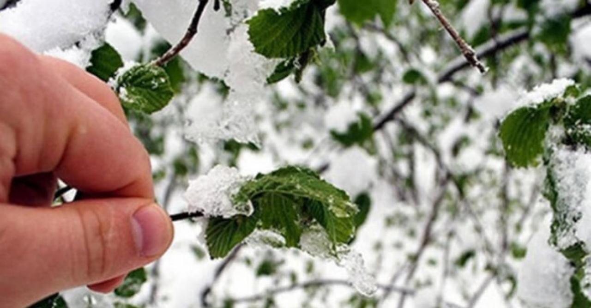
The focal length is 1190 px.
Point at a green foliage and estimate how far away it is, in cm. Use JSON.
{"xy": [285, 210], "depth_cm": 34.7}
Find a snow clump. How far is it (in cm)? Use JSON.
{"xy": [217, 193], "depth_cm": 34.5}
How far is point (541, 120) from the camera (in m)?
0.404
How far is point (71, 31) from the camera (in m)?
0.384
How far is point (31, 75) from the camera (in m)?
0.283
